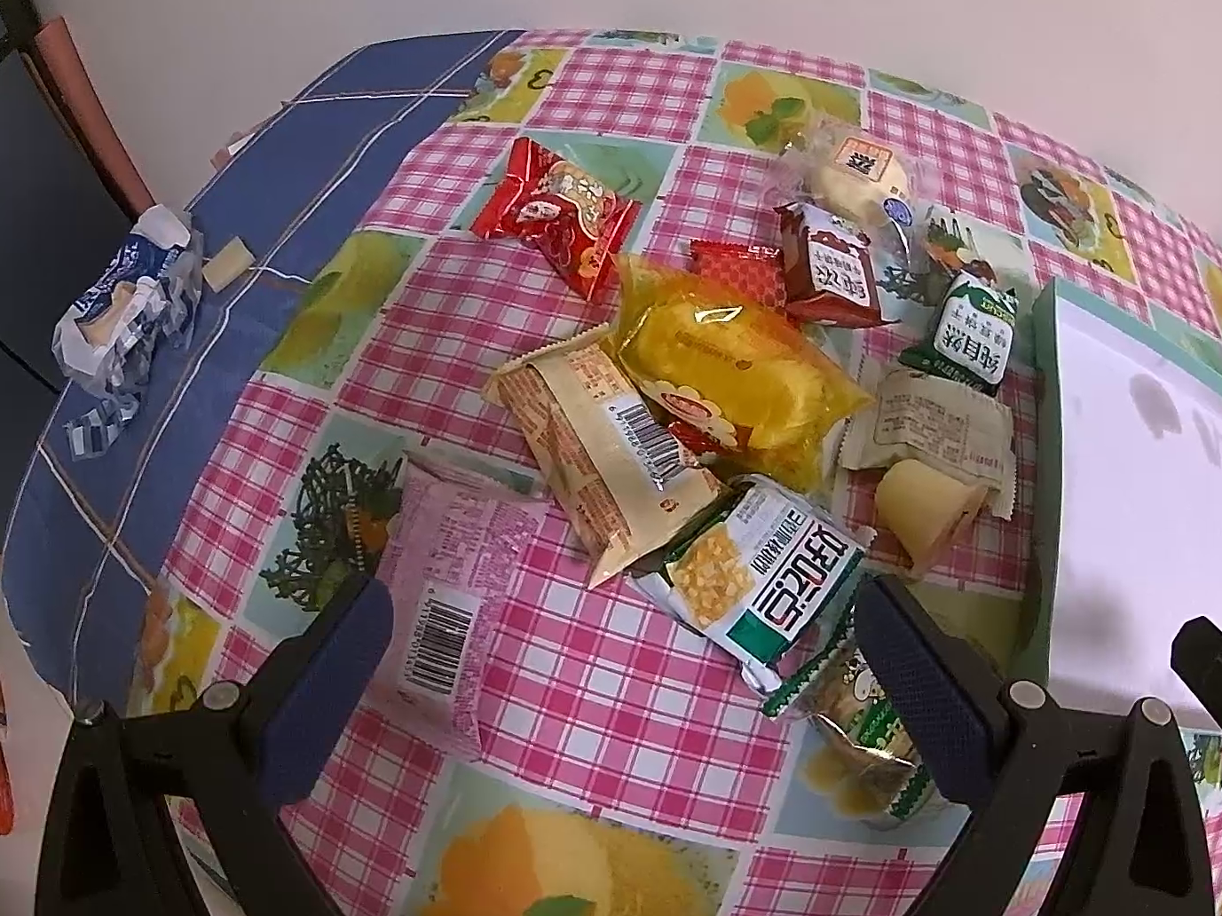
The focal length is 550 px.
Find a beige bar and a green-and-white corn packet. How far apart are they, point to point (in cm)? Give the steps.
Beige bar: pixel (601, 448), depth ≈ 19.2 cm
Green-and-white corn packet: pixel (760, 568), depth ≈ 18.0 cm
Difference across the image ≈ 6.9 cm
Depth difference = 19.2 - 18.0 = 1.2 cm
Straight-line distance = sqrt(difference across the image^2 + depth difference^2) = sqrt(6.9^2 + 1.2^2) = 7.0 cm
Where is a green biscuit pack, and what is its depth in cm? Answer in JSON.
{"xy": [968, 337], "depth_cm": 22.0}
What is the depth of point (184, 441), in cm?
24.8
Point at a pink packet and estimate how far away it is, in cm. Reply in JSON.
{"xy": [454, 575], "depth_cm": 17.7}
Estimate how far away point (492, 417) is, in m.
0.241
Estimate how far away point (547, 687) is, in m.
0.187
